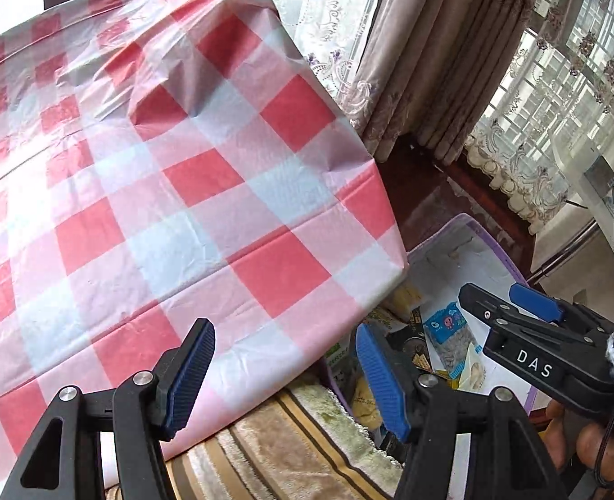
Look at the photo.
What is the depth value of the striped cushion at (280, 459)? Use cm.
Roughly 10.8 cm.
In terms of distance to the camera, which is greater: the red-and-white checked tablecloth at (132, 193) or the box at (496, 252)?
The box.
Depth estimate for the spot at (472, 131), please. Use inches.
Roughly 53.2 in.
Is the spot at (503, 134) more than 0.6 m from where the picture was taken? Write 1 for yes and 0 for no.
1
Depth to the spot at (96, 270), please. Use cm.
Roughly 15.7 cm.
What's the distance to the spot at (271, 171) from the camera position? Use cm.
Roughly 24.5 cm.
